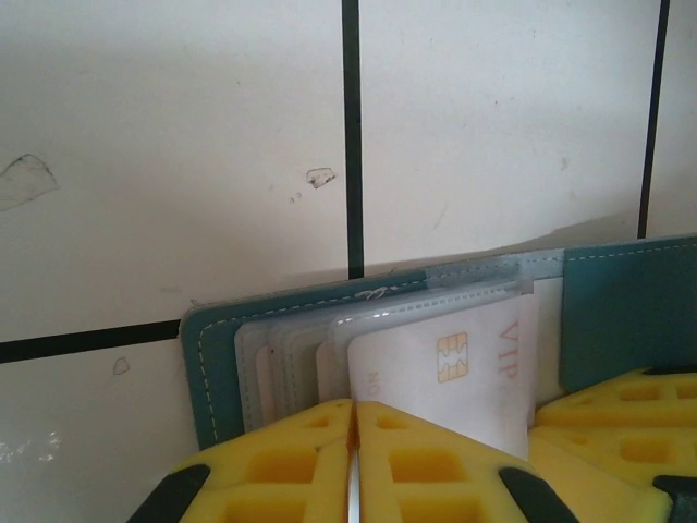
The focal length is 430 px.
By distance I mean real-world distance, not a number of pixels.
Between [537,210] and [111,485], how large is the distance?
12.3cm

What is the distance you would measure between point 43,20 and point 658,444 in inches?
5.87

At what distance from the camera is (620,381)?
12.7 centimetres

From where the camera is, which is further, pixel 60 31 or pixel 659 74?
pixel 659 74

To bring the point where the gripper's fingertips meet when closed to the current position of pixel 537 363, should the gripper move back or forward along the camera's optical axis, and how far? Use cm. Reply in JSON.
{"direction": "forward", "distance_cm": 2.5}

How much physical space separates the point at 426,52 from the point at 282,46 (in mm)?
34

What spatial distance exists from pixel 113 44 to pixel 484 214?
3.54 inches

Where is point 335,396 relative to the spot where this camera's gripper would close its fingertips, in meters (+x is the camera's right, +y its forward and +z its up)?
(-0.004, 0.002, 0.005)

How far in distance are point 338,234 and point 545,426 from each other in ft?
0.260

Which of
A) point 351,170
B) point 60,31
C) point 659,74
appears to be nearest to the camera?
point 60,31

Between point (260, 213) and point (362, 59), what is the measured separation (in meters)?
0.040

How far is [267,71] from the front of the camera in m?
0.087

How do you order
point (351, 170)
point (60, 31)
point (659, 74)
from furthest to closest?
point (659, 74), point (351, 170), point (60, 31)

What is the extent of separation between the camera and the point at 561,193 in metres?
0.122

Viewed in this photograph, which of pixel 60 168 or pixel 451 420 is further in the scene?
pixel 451 420

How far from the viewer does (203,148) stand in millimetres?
85

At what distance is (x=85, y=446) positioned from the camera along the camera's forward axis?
0.086m

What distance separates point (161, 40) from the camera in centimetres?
7.9

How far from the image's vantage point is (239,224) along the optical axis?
90 mm

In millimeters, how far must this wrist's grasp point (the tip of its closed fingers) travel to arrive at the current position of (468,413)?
34

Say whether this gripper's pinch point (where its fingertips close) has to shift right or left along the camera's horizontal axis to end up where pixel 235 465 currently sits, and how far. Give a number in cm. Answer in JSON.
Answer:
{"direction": "left", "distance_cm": 1.8}

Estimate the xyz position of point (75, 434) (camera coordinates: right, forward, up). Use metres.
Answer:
(-0.054, 0.085, -0.034)

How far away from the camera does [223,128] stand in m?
0.086

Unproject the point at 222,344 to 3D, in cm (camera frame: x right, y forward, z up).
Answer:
(-2.6, 9.0, -1.7)

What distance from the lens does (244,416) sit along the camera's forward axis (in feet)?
0.306

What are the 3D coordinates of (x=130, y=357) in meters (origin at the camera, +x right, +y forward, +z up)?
(-0.044, 0.086, -0.019)

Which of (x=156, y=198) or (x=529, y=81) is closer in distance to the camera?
(x=156, y=198)
